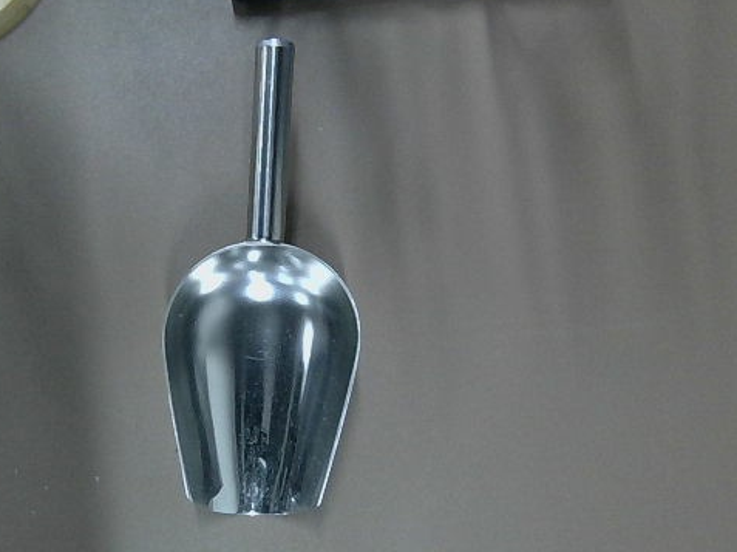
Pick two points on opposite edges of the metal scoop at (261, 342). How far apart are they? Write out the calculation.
Actual span ≈ 23.4 cm
Edges: (261, 42), (261, 512)
Span in pixels = 512 − 42 = 470 px
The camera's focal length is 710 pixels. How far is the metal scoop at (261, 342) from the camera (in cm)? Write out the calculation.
Depth = focal length × actual span / span in pixels = 710 × 23.4 / 470 = 35.3 cm
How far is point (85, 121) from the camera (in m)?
0.384
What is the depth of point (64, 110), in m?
0.383
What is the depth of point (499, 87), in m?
0.395
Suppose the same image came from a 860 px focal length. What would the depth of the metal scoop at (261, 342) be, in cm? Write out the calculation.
Depth = focal length × actual span / span in pixels = 860 × 23.4 / 470 = 42.8 cm
